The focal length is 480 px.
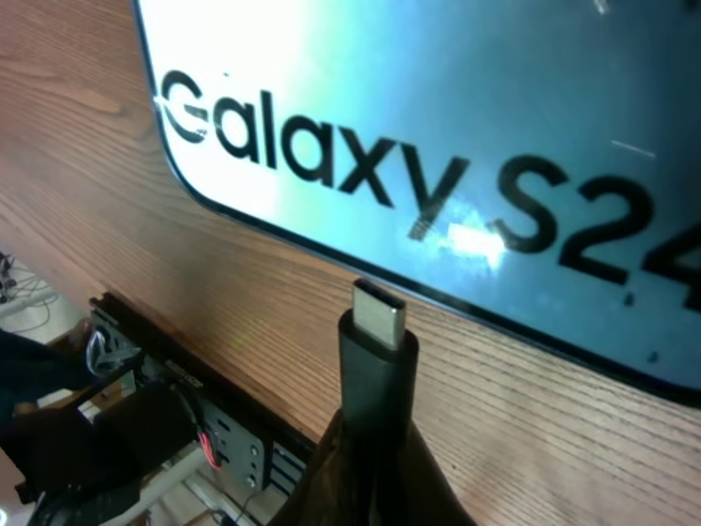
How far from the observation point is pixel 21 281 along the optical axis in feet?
10.016

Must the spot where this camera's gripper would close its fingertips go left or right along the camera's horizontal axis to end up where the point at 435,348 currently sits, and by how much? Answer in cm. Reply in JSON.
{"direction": "right", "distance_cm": 4.3}

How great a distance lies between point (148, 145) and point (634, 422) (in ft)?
1.199

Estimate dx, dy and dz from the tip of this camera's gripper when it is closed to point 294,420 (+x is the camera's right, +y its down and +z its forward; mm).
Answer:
(-51, 91, 287)

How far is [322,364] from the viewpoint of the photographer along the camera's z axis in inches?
13.28

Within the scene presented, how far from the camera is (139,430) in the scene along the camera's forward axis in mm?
372

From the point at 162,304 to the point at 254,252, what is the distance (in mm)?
154

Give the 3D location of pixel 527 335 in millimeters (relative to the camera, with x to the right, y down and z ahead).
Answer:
(17, 7, 44)

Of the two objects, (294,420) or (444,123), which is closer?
(444,123)

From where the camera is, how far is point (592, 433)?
229 millimetres

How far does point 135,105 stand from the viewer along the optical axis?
1.185 feet

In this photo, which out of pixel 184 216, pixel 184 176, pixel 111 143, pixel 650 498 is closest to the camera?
pixel 184 176

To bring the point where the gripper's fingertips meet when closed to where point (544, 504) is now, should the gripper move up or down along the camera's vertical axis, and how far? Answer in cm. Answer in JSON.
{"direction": "down", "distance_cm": 10.4}

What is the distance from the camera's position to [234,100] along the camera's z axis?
0.053 m

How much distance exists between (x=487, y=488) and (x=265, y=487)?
19.5cm

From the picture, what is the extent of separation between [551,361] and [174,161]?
214 mm

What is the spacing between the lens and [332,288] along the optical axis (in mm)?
304

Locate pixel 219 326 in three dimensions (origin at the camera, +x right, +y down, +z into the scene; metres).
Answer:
(-0.106, 0.052, 0.398)

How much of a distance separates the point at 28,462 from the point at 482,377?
284mm

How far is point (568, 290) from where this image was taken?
0.040 m

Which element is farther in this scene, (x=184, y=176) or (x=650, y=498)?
(x=650, y=498)

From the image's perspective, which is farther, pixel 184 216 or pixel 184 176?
pixel 184 216

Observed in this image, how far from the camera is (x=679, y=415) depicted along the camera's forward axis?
20.0 centimetres

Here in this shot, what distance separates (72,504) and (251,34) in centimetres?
36.7

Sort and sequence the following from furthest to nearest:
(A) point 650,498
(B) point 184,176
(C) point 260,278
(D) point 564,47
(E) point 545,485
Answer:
(C) point 260,278 → (E) point 545,485 → (A) point 650,498 → (B) point 184,176 → (D) point 564,47

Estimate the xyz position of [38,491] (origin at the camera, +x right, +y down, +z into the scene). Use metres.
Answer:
(-0.187, 0.138, 0.298)

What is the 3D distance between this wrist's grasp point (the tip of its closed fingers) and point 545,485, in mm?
212
